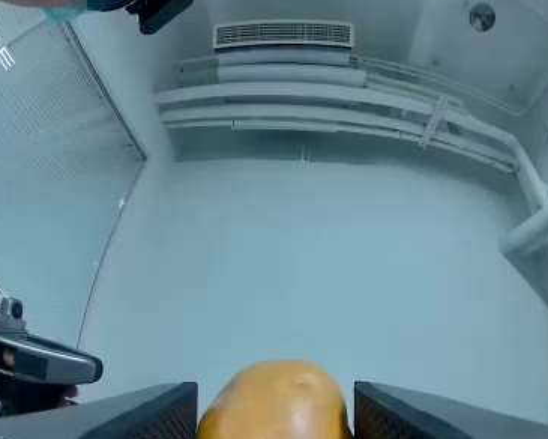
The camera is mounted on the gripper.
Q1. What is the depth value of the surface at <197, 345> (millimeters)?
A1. About 1151 mm.

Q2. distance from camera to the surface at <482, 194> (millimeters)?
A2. Approximately 1697 mm.

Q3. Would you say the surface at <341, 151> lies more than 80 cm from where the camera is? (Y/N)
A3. Y

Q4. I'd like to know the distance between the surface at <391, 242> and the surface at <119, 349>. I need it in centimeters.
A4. Estimated: 196.1 cm.

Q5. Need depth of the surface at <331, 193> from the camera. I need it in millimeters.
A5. Depth: 1708 mm.

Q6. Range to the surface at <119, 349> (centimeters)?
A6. It's about 112.9 cm away.

